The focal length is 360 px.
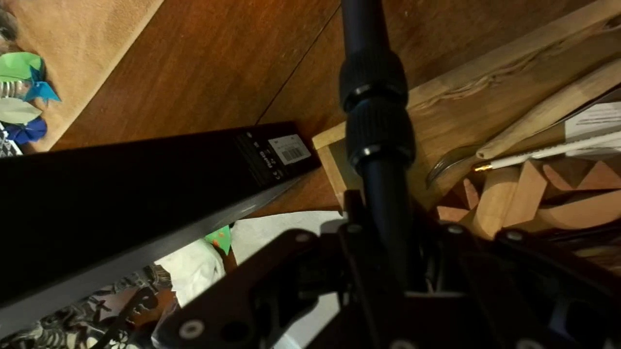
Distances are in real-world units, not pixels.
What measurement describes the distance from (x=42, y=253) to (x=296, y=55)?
0.313 meters

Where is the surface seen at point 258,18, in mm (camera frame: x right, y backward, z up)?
(-62, -405, 179)

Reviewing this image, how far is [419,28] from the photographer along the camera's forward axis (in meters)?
0.342

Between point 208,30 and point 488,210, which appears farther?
point 208,30

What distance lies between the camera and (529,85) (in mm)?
306

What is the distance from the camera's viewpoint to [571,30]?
201 millimetres

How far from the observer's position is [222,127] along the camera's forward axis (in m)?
0.456

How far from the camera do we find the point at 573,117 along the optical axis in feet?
0.976

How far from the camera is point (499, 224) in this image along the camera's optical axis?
1.038ft

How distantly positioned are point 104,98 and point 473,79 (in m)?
0.511

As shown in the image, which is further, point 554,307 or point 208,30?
point 208,30

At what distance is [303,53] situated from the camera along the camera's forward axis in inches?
15.49

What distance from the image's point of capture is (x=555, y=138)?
1.002 feet

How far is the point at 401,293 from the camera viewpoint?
0.289ft

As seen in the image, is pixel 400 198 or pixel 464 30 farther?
pixel 464 30

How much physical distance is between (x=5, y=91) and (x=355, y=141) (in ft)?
2.091

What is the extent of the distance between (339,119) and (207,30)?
199 millimetres

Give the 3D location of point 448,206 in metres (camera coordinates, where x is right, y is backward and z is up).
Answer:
(0.126, -0.333, -0.029)

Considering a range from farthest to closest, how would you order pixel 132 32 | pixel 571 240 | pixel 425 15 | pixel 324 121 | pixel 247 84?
pixel 132 32 → pixel 247 84 → pixel 324 121 → pixel 425 15 → pixel 571 240

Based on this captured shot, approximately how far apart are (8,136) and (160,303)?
1.183 feet

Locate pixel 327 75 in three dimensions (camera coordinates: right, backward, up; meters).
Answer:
(0.016, -0.388, 0.110)

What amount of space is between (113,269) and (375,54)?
0.172m

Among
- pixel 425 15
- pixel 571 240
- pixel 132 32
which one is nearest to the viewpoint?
pixel 571 240
